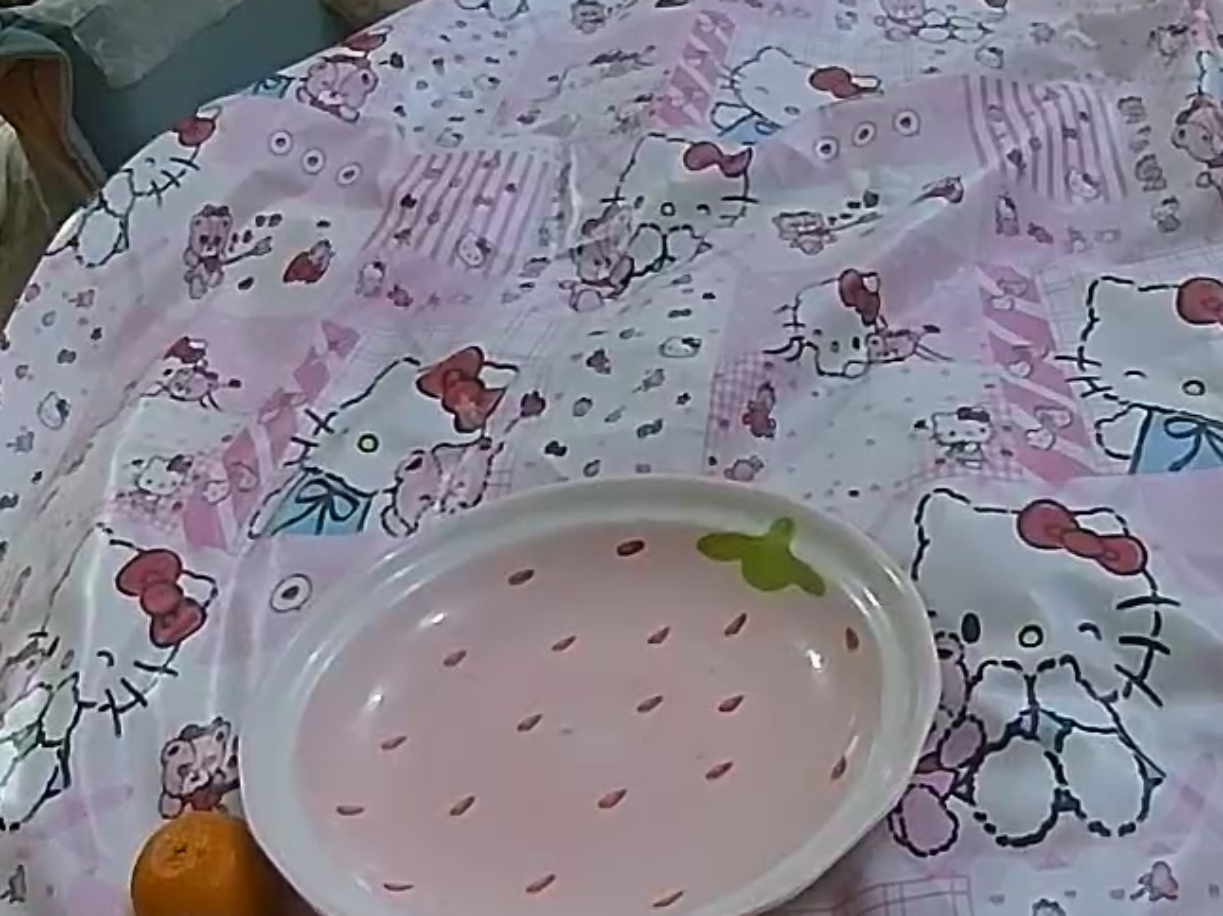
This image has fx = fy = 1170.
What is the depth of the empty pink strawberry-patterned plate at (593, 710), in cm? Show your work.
True size ~ 19.6 cm
Edges: (252, 829), (928, 618)
Size in the image = sqrt((928 - 252)**2 + (829 - 618)**2) = 708 px
Distance = focal length * true size / size in the image = 1170 * 19.6 / 708 = 32.4 cm
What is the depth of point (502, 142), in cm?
63.2
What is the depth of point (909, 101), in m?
0.57
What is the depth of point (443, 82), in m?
0.67
